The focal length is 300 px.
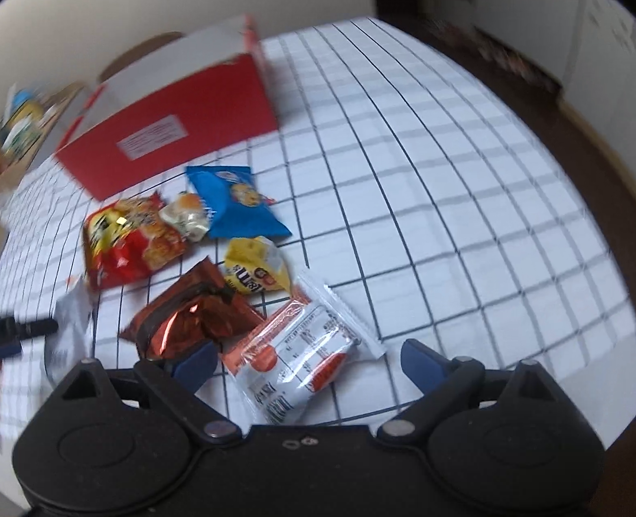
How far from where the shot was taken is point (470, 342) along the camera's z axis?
184 mm

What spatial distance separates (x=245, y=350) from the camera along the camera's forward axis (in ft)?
0.59

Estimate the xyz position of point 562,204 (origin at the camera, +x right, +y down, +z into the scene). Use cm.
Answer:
(23.5, -5.5, 21.8)

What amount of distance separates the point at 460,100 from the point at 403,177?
0.540 feet

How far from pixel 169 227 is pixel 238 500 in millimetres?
264

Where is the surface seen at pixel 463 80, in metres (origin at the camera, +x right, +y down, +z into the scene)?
(0.203, -0.249, 0.333)

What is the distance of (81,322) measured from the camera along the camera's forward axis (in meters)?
0.24

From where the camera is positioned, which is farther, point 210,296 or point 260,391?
point 210,296

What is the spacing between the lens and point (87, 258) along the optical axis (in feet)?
0.71

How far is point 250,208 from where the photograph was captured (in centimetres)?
23.6

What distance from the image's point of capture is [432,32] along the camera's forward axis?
1.95 metres

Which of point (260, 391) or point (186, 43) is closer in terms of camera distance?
point (260, 391)

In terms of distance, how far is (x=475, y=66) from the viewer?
1.65 meters

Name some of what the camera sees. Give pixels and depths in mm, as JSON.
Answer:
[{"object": "crumpled brown foil bag", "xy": [191, 319], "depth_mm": 178}]

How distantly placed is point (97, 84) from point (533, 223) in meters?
1.52

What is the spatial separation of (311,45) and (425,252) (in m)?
0.46

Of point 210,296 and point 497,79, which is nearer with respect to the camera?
point 210,296

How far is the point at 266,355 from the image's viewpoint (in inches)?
6.90
